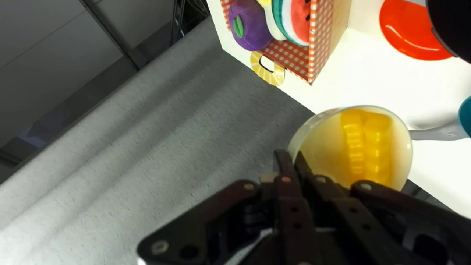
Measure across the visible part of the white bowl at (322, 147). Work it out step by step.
Actual size ≈ 7.4 cm
Edges: (289, 144), (412, 149)
Size in pixels = √((412 - 289)² + (149 - 144)²) = 123 px
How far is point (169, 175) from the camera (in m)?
1.26
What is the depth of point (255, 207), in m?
0.12
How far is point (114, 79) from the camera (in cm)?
267.2
